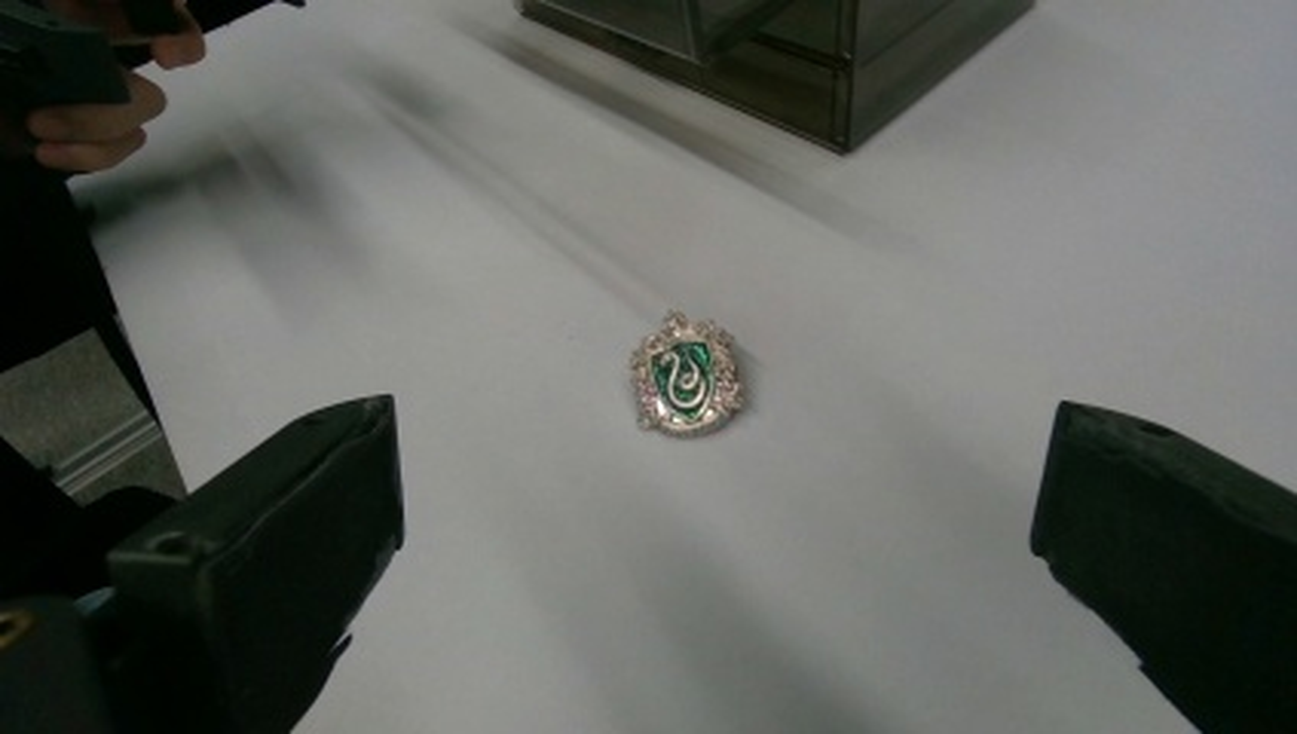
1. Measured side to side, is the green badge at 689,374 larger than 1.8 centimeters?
Yes.
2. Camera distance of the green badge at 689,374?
It's roughly 7.9 inches from the lens.
